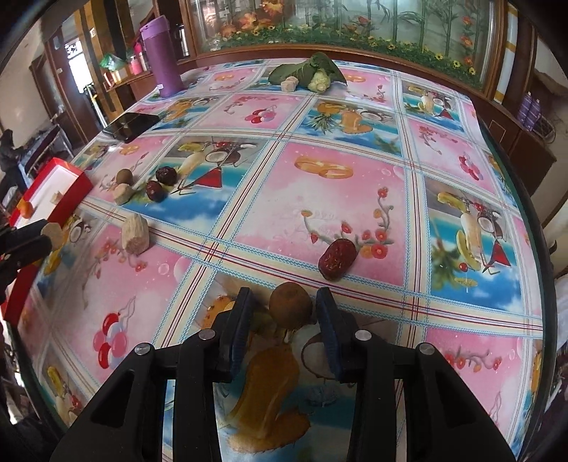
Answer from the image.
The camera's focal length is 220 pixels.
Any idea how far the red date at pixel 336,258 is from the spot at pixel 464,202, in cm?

16.5 cm

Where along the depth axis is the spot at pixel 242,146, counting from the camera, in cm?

21.9 cm

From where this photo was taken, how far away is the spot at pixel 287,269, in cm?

14.0 cm

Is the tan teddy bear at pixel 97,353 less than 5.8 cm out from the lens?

I can't find the tan teddy bear in this picture.

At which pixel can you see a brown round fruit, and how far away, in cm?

290,304, 11.0 cm

